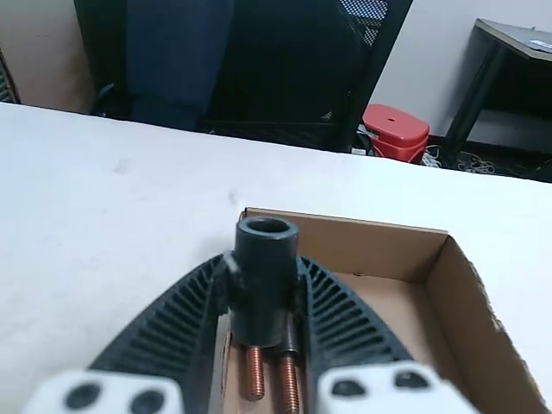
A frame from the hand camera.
deeper of the dark sleeve near (x=258, y=298) and the spot at pixel (x=521, y=118): The spot at pixel (x=521, y=118)
3D dist the spot at pixel (x=371, y=47) to the dark sleeve near (x=258, y=298): 520 mm
the spot at pixel (x=172, y=330) distance from the spot at pixel (x=484, y=186): 436 mm
